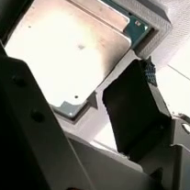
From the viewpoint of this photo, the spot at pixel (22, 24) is 13.8 centimetres away.
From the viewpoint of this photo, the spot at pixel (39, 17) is 13.8 centimetres away.
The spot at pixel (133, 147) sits 13.9 centimetres from the camera.
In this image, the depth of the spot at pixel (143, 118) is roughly 13.9 centimetres.
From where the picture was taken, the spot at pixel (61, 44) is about 14.7 centimetres away.
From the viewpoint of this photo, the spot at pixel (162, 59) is 16.8 centimetres away.
